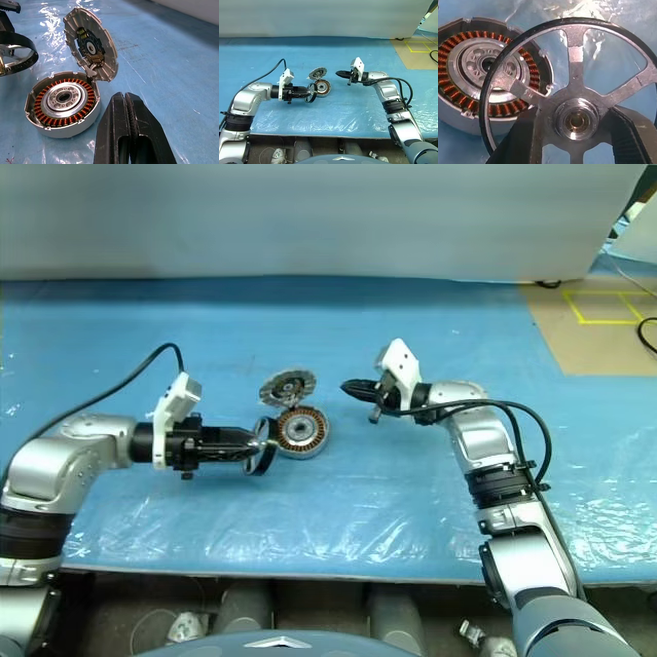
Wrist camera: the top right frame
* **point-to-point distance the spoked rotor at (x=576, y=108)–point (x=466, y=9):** 19.5cm
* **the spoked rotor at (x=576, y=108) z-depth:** 9.3cm
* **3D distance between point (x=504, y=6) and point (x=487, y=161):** 23.2cm
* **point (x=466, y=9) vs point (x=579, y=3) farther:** point (x=579, y=3)
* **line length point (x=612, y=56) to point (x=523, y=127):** 23.7cm
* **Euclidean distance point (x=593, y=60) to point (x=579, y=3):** 11.6cm
